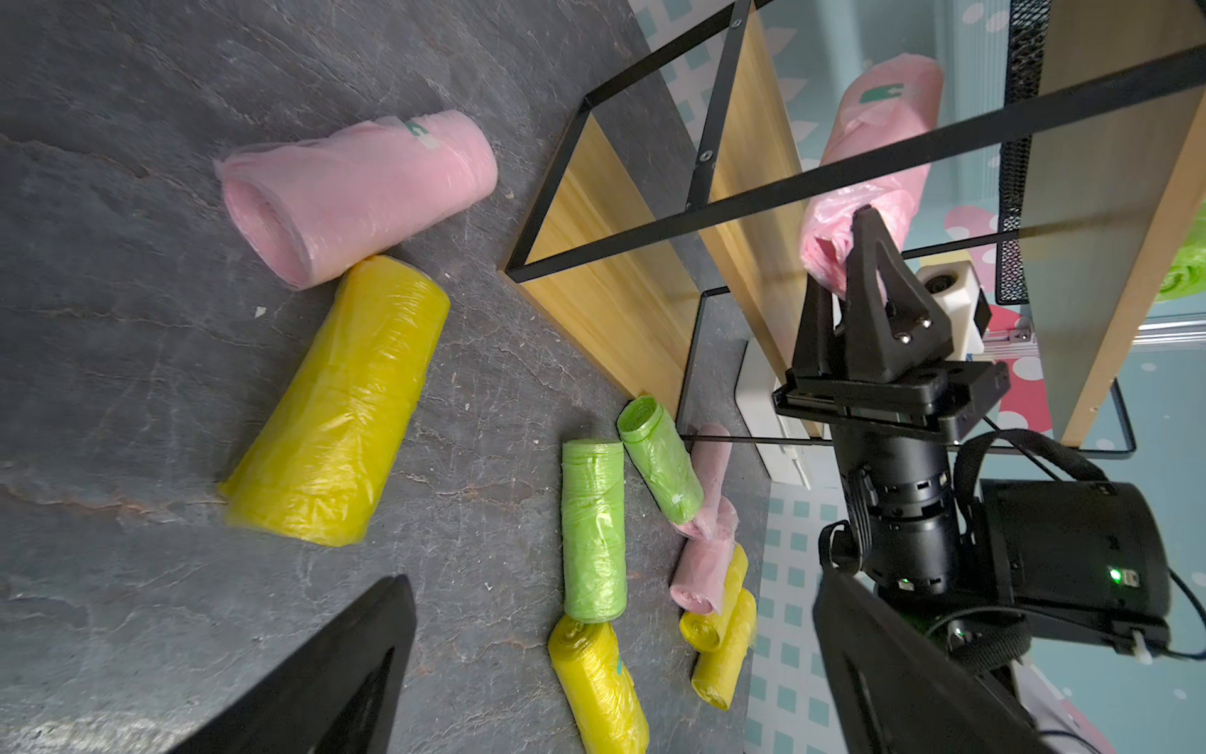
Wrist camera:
[request] Could a parallel gripper set to 0.021 m close around the green roll at x=592, y=459?
[reply] no
[request] the pink roll at x=324, y=200 or the green roll at x=592, y=459 nearer to camera
[reply] the pink roll
[request] How long is the pink roll at x=324, y=200 please?
[reply] 0.14 m
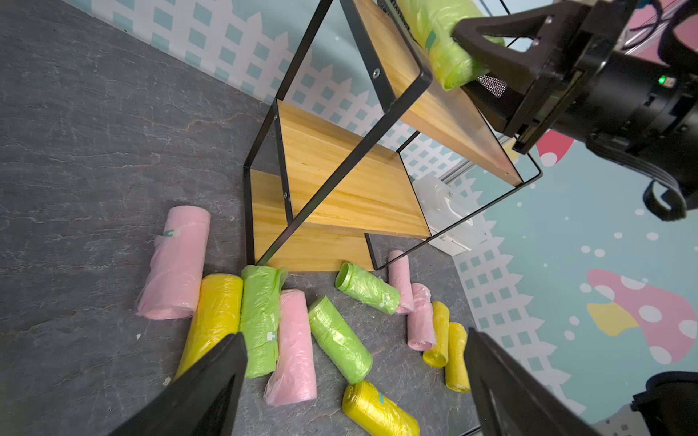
[request] the pale pink roll at x=292, y=385 or the green roll at x=333, y=333 nearer to camera
[reply] the pale pink roll
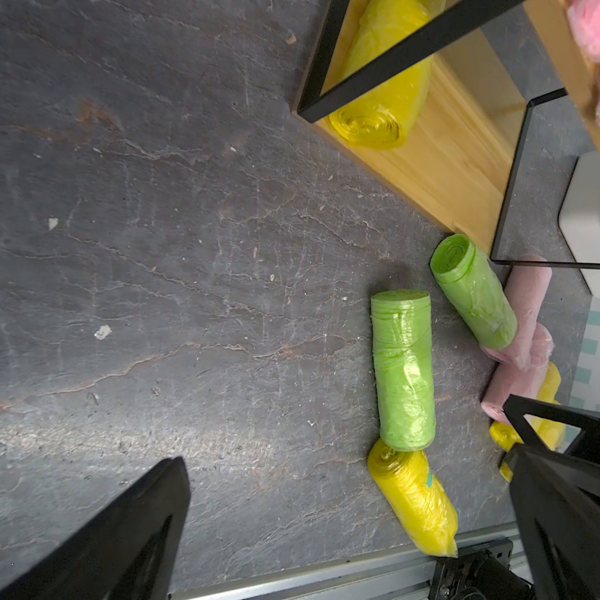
[request] the yellow roll at x=402, y=473 or the pale pink roll at x=515, y=382 nearer to camera
[reply] the yellow roll
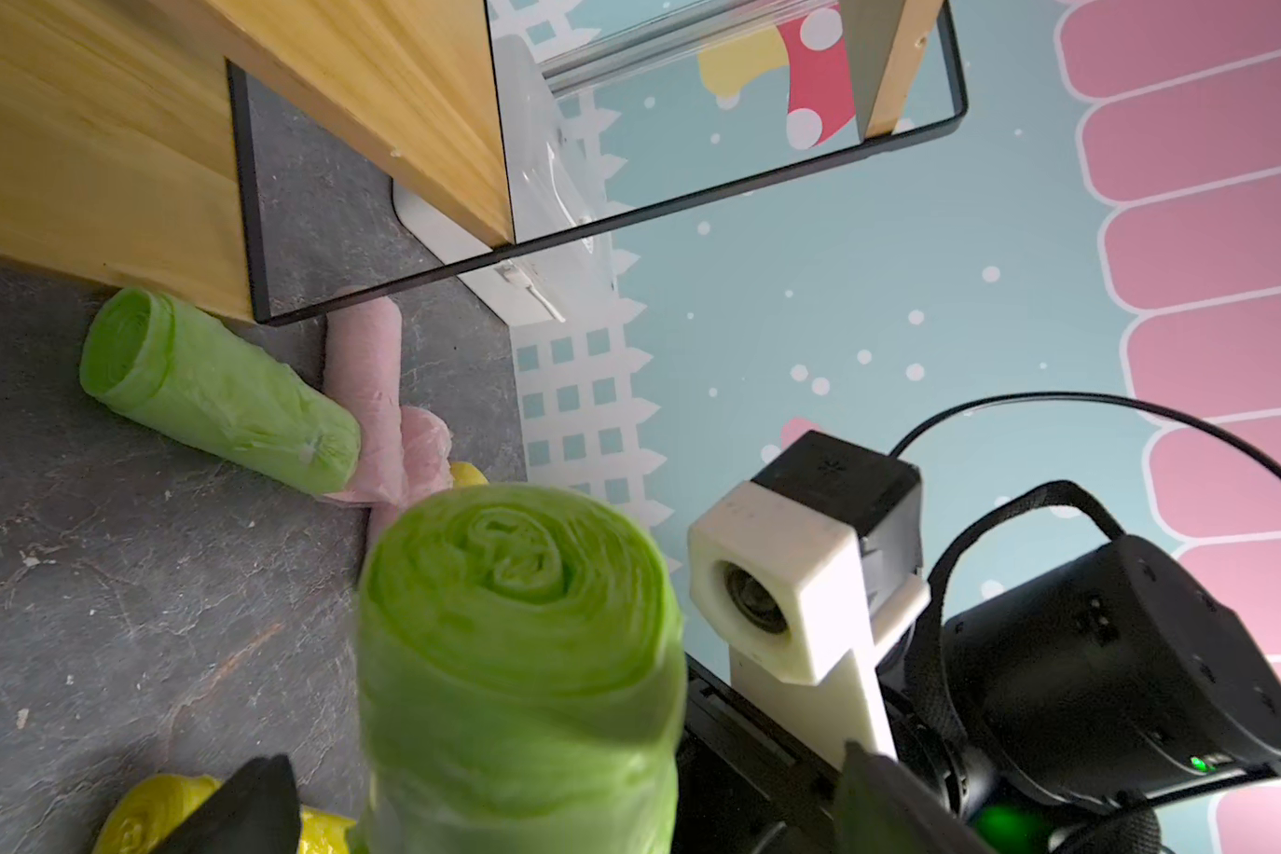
[request] the green roll at x=168, y=369 or the pale pink roll at x=366, y=326 nearer to camera
[reply] the green roll
